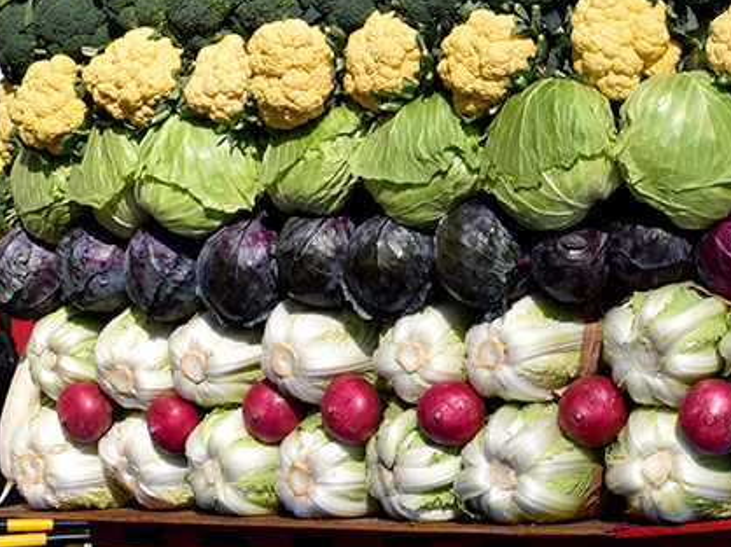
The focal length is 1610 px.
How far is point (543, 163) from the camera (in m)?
3.486
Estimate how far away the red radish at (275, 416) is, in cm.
396.7
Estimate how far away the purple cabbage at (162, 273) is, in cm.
415.6
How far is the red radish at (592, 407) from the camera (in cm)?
349.8
